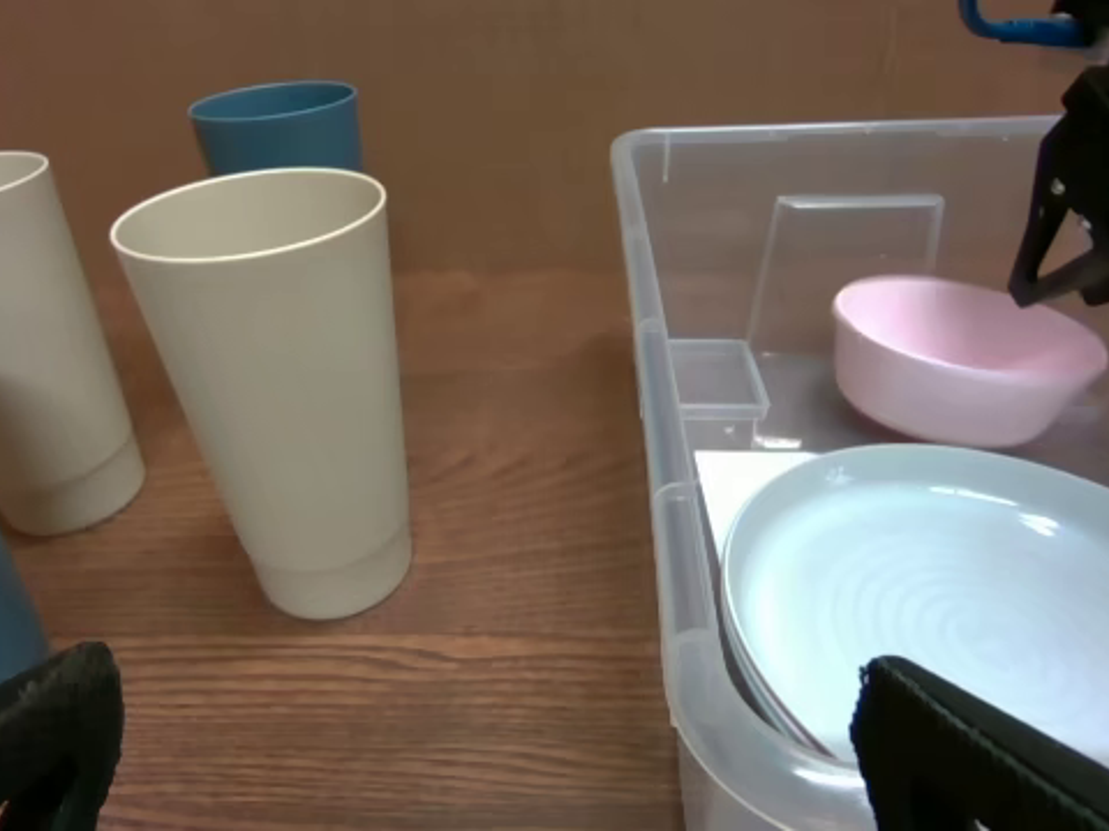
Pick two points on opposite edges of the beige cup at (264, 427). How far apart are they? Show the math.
Actual size ≈ 17.2 cm
Opposite edges: (245, 174), (278, 604)
Apparent size = √((278 - 245)² + (604 - 174)²) = 431 px
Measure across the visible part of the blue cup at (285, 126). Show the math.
Actual size ≈ 8.1 cm
Opposite edges: (195, 130), (357, 124)
Apparent size = √((357 - 195)² + (130 - 124)²) = 162 px
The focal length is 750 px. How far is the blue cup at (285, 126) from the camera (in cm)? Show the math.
Distance from the camera = focal length · actual size / apparent size = 750 · 8.1 / 162 = 37.5 cm
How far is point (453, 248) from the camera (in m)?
0.605
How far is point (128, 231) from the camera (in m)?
0.246
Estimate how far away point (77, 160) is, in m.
0.578
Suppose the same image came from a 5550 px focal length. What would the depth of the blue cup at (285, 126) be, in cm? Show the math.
Distance from the camera = focal length · actual size / apparent size = 5550 · 8.1 / 162 = 277.5 cm
